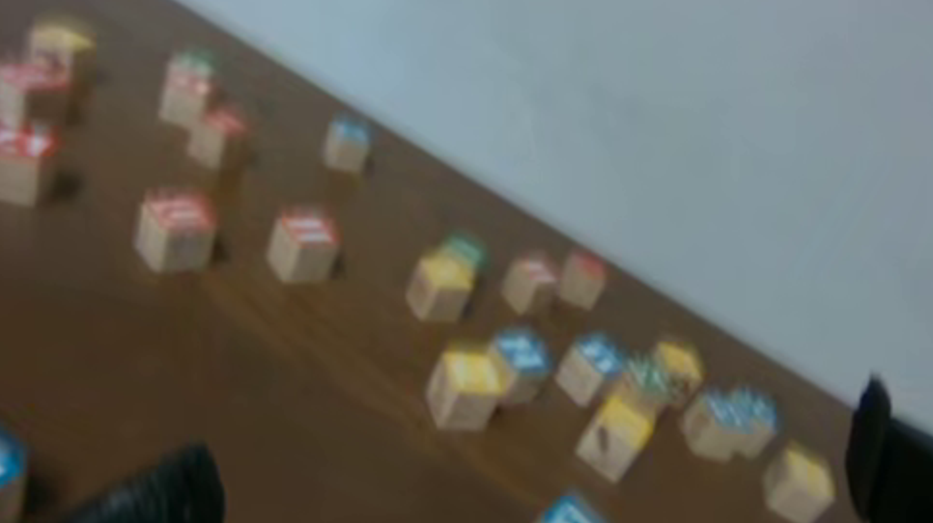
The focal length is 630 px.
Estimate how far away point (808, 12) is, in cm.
52.1
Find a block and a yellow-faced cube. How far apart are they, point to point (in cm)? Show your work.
Block: at (796, 481), depth: about 40.8 cm
Yellow-faced cube: at (466, 388), depth: about 34.1 cm
Difference in the image plane: about 22.3 cm
Depth difference = 40.8 - 34.1 = 6.7 cm
Distance = sqrt(difference in the image plane^2 + depth difference^2) = sqrt(22.3^2 + 6.7^2) = 23.3 cm
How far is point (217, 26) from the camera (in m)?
0.702
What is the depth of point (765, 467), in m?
0.459
